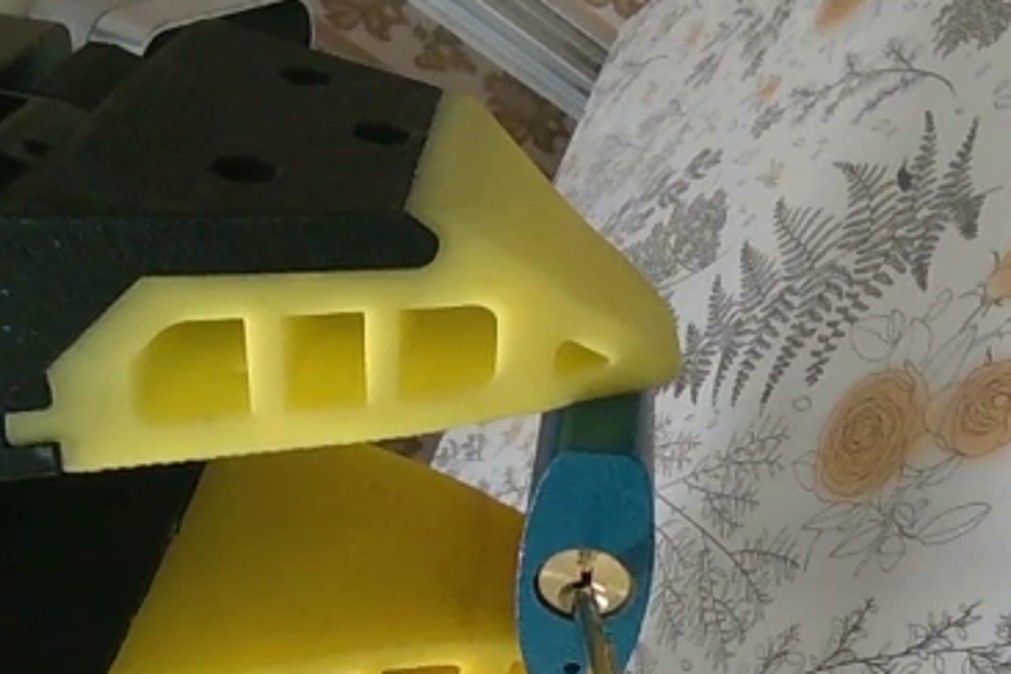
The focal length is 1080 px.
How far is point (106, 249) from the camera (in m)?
0.087
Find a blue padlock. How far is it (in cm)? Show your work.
Location: (592, 498)
Opposite edges: (523, 544), (653, 544)
Size in the image = 653 - 523 = 130 px
Physical size ~ 1.4 cm
Distance from the camera = focal length * physical size / size in the image = 1080 * 1.4 / 130 = 11.6 cm
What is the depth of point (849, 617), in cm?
26.3
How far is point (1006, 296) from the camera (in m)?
0.274
